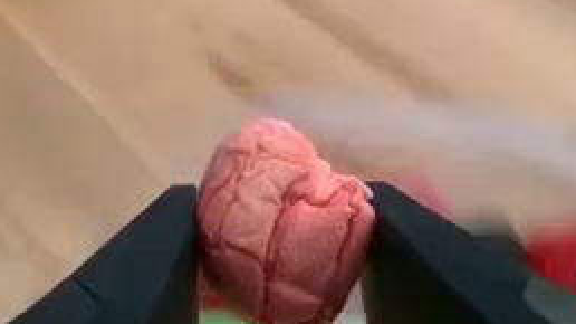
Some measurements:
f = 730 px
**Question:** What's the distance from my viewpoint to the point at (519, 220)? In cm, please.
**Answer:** Depth: 23.4 centimetres.

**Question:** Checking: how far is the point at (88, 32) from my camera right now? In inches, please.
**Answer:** Approximately 12.3 inches.

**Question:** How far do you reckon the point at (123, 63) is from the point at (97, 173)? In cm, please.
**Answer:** Around 5.1 centimetres, point to point.

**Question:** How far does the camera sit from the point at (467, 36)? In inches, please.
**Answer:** The point at (467, 36) sits about 11.5 inches away.

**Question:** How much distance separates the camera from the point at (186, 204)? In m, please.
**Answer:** It's 0.099 metres away.

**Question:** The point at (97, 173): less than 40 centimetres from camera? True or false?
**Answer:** True

